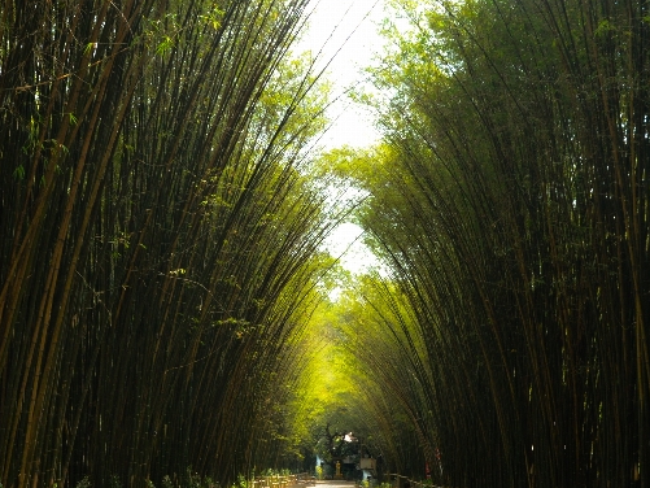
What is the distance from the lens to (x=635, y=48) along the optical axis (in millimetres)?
6305

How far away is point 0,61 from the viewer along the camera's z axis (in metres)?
5.21

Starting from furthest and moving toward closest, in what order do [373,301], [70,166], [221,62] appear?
[373,301], [221,62], [70,166]

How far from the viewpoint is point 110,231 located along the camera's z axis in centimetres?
732

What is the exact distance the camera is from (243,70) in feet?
26.5

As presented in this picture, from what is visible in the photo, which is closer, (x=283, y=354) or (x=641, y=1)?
(x=641, y=1)

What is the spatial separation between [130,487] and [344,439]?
38855mm

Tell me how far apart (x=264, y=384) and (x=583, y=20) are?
541 inches

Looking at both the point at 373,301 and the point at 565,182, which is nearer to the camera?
the point at 565,182

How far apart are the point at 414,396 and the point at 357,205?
23.2 ft

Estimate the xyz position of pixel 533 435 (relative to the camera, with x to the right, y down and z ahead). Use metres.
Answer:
(1.90, 1.74, 9.72)

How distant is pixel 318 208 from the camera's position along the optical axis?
1343 centimetres

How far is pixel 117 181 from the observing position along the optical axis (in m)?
7.45

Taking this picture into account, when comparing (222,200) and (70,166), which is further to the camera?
(222,200)

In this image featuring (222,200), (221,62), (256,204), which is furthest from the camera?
(256,204)

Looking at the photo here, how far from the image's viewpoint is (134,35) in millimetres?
5411

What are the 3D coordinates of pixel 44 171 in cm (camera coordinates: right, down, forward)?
(-143, -36, 559)

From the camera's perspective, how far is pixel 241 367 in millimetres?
15185

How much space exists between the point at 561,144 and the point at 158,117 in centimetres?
287

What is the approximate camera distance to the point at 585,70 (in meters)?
6.91

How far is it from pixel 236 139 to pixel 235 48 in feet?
2.46

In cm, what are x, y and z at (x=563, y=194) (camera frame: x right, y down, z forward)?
(174, -36, 788)

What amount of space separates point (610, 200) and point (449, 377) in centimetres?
710
